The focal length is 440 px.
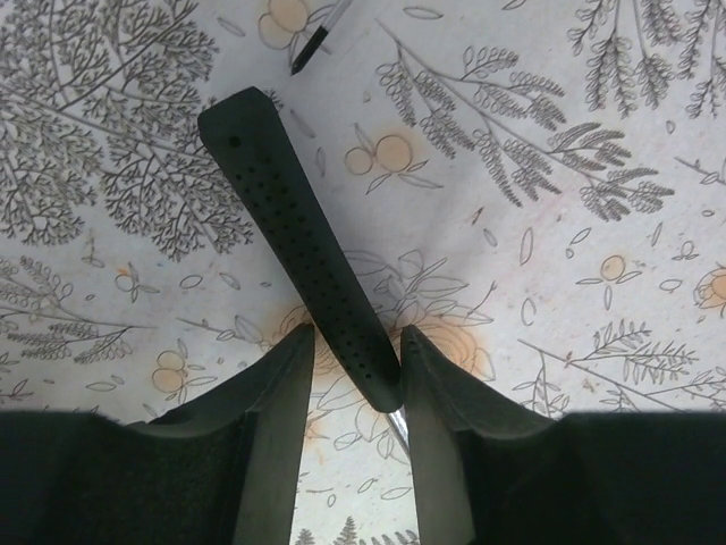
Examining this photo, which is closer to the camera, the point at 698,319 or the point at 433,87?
the point at 433,87

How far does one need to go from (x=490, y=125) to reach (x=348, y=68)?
0.149 ft

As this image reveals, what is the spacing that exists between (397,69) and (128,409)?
14.1 cm

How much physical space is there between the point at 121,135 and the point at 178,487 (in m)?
0.108

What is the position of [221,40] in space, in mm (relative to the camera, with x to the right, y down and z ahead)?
(-39, -64, 117)

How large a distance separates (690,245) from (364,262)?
0.381 feet

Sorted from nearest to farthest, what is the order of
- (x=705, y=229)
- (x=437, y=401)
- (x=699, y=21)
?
1. (x=437, y=401)
2. (x=699, y=21)
3. (x=705, y=229)

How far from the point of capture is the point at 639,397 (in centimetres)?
17.6

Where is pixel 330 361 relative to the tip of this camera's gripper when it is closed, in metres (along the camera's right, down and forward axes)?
(-0.008, 0.010, 0.005)

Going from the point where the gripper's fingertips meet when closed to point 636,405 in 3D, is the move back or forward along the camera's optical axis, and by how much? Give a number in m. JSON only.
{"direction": "forward", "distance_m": 0.028}

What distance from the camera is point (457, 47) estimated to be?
124 millimetres

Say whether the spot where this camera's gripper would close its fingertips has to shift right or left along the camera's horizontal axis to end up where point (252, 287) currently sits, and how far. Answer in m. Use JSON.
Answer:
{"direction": "left", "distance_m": 0.033}

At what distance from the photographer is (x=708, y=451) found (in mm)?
33

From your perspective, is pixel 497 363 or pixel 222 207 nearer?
pixel 222 207

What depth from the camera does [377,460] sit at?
0.561 ft

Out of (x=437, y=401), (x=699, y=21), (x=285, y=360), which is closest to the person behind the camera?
(x=437, y=401)

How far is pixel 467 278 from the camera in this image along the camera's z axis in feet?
0.489

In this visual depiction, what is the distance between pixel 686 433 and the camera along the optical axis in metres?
0.033

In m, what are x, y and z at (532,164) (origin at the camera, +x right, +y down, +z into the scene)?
(0.053, -0.036, 0.138)

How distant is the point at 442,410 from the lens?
7.9 cm

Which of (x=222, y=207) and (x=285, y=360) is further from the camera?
(x=222, y=207)

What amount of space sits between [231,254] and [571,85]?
4.54 inches

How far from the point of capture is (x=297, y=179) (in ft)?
0.395

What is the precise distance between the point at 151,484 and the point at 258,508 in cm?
3.4

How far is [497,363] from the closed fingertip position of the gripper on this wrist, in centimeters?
5.5

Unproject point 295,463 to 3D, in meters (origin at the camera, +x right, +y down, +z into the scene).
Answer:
(-0.018, 0.046, 0.110)

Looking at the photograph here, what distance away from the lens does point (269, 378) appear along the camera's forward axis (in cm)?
9.6
